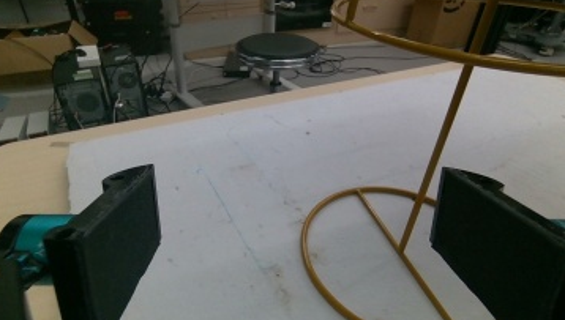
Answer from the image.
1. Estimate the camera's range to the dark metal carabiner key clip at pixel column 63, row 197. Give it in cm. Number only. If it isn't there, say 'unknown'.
unknown
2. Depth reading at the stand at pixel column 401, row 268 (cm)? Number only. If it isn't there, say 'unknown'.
26.1
